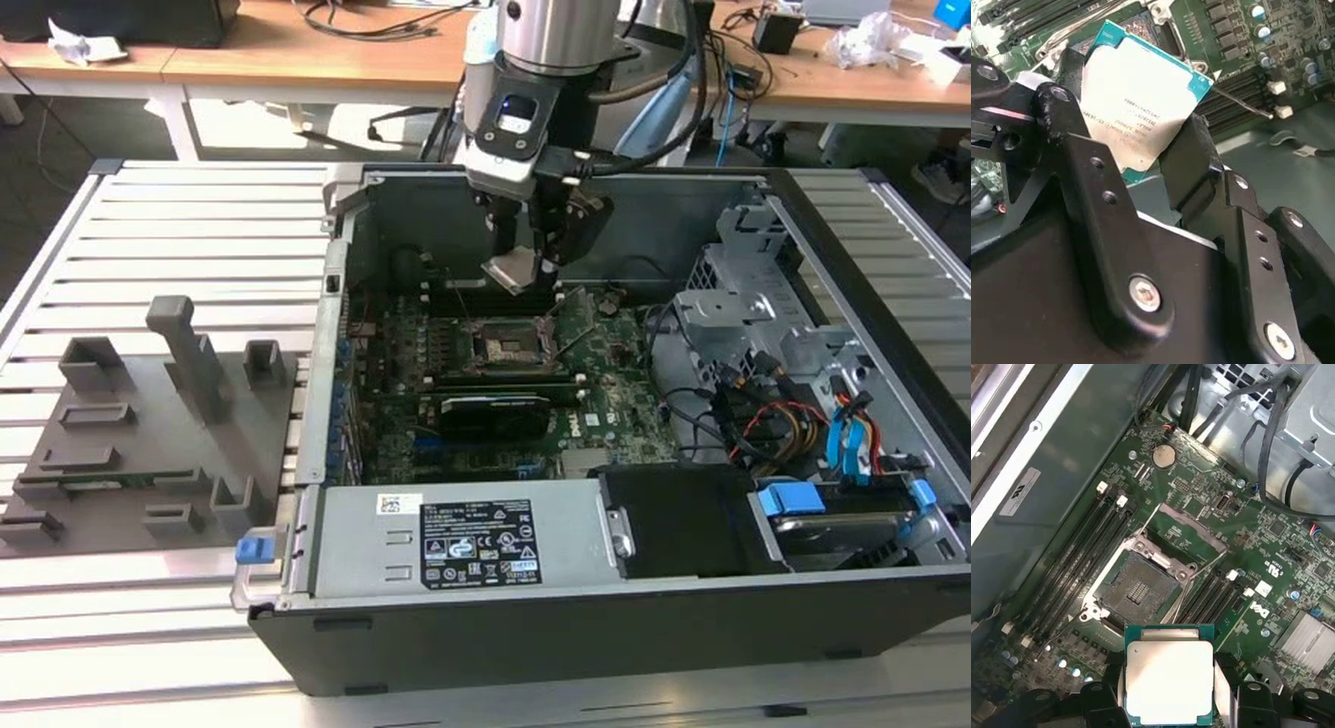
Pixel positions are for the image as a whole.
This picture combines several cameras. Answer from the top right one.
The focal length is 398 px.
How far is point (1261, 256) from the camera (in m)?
0.087
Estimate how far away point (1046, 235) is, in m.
0.072
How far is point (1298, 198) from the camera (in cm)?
23.1
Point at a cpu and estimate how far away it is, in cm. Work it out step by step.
Position in the image: (1140, 110)
Edges: (1082, 71), (1178, 132)
Apparent size = √((1178 - 1082)² + (132 - 71)²) = 114 px
Physical size ≈ 4.2 cm
Distance from the camera = focal length × physical size / apparent size = 398 × 4.2 / 114 = 14.7 cm
